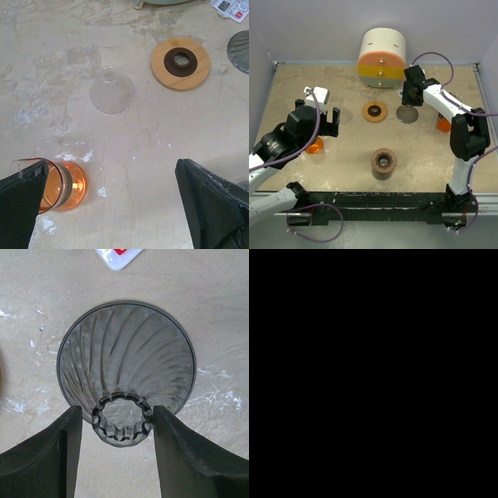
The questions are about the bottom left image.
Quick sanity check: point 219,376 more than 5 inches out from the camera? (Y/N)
Y
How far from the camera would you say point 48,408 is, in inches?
9.3 inches
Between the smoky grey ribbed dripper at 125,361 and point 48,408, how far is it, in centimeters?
7.7 centimeters
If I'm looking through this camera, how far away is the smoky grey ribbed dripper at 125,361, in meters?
0.222 meters
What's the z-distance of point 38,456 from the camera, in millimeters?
79 millimeters
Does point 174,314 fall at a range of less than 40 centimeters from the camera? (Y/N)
Y
